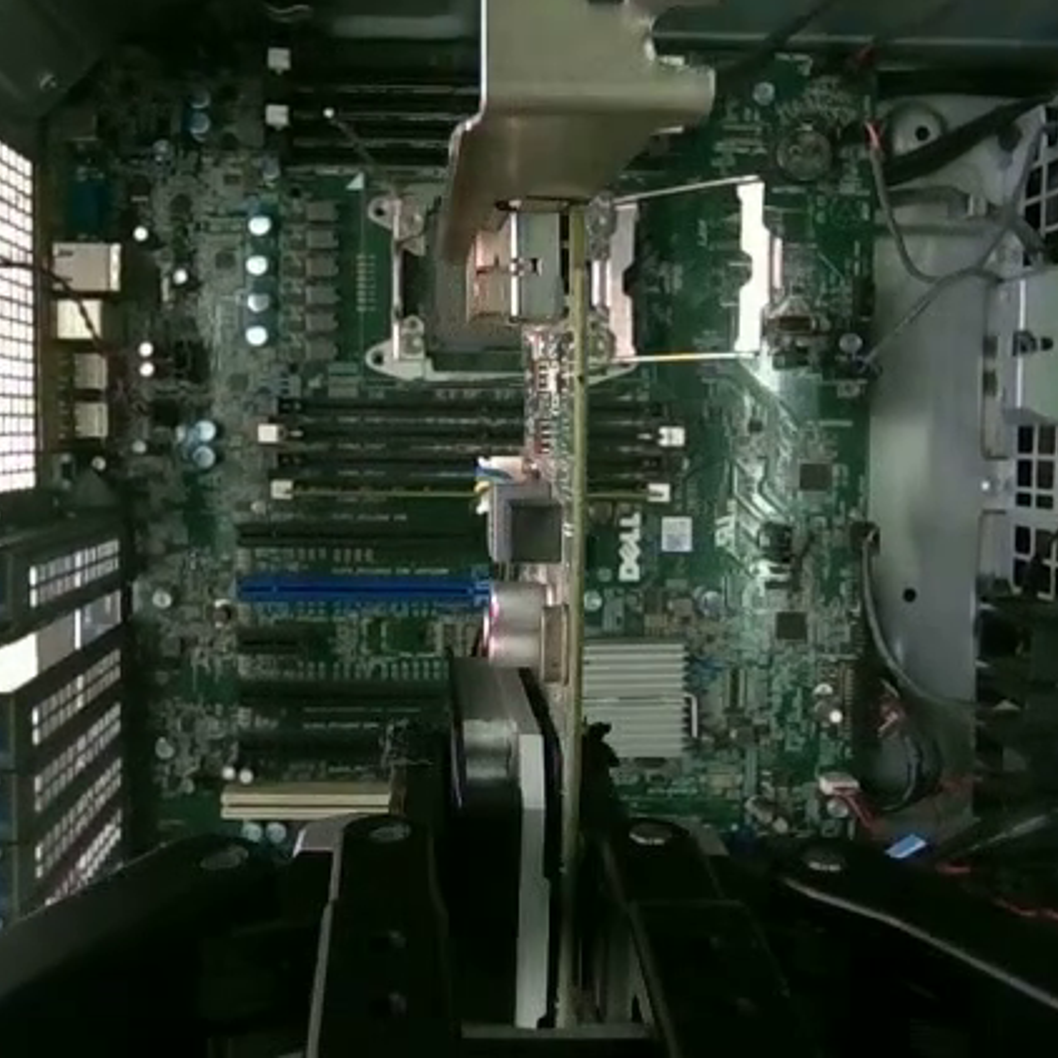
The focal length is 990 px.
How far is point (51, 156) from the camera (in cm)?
34.6
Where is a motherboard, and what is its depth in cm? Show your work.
Pixel: (312, 399)
Opposite edges: (61, 447), (866, 447)
Span in pixels = 866 − 61 = 805 px
True span ≈ 30.4 cm
Depth = focal length × true span / span in pixels = 990 × 30.4 / 805 = 37.4 cm
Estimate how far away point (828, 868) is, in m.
0.102
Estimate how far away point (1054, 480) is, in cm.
36.6
